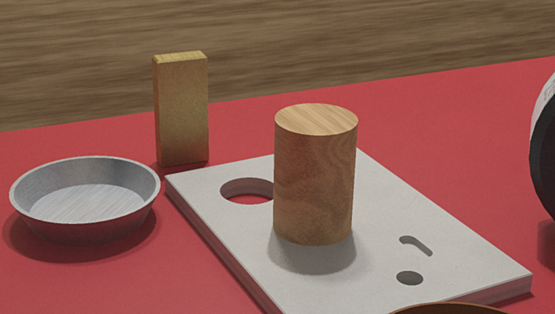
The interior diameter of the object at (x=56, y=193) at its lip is 5.8cm.
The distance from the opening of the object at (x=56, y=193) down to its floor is 1.1cm.
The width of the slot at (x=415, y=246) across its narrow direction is 0.7cm.
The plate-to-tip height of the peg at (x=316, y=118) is 4.6cm.
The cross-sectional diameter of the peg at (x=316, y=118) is 3.1cm.
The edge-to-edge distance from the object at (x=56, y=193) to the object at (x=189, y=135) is 2.3cm.
